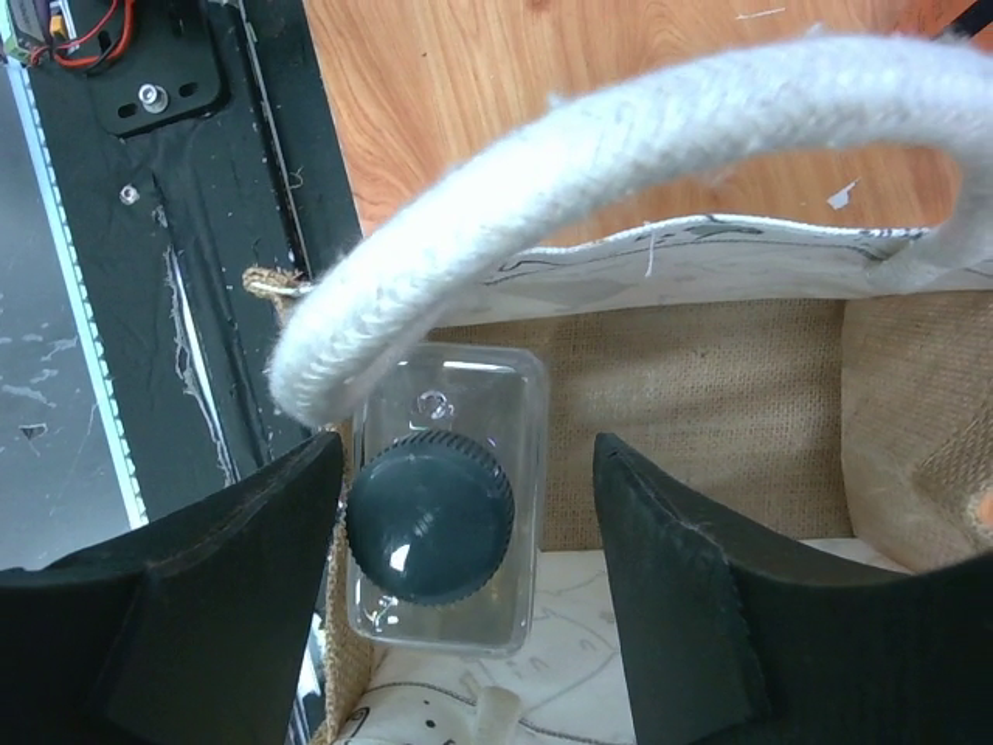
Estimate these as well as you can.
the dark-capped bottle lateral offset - 6mm left
